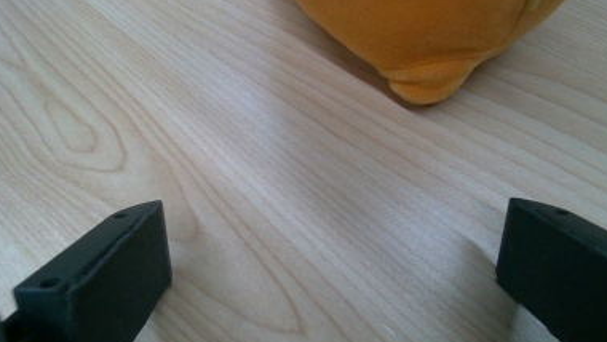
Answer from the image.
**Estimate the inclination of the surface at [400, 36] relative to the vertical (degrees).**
about 1°

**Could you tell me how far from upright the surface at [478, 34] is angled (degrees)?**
about 4°

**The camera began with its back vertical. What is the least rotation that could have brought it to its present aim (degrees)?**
about 60°

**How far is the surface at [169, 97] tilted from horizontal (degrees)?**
about 0°

